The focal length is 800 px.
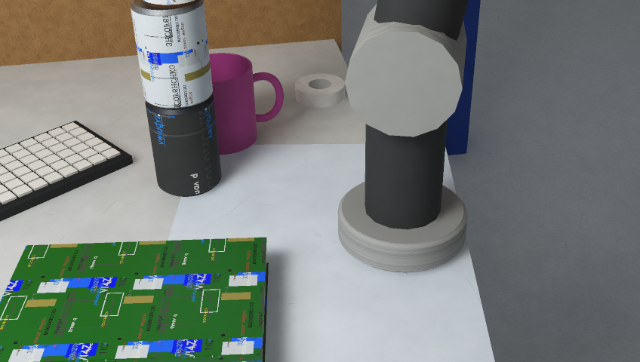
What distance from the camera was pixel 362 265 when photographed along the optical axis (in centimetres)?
78.9

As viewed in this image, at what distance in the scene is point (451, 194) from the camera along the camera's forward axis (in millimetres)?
830

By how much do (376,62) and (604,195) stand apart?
4.845 feet

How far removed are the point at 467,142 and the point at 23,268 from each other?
1.573 m

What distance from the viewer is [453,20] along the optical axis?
26.45 inches

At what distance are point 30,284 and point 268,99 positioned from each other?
0.476 metres

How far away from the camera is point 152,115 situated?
2.793ft

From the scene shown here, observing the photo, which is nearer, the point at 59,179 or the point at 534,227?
the point at 59,179

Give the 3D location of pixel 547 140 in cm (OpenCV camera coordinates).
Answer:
(63.6, -11.3, 222.6)

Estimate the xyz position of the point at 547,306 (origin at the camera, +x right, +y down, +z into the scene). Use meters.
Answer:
(0.470, 0.259, 1.644)

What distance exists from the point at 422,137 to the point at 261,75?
30.9 centimetres

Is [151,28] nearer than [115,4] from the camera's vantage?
Yes

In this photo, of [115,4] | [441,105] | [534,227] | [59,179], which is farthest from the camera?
[534,227]

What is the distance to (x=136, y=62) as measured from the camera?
122.0cm

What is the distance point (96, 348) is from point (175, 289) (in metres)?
0.091

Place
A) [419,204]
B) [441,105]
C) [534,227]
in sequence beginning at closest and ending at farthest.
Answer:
[441,105], [419,204], [534,227]

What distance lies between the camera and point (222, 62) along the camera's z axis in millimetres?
1002

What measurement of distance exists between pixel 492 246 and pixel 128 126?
103.0 centimetres

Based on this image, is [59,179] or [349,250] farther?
[59,179]

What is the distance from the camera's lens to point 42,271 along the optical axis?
29.08 inches

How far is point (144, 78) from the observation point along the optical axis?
0.832 meters

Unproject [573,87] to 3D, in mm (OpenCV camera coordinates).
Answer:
(798, -296, 2509)

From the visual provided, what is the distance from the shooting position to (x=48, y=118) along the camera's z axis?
1.069 m
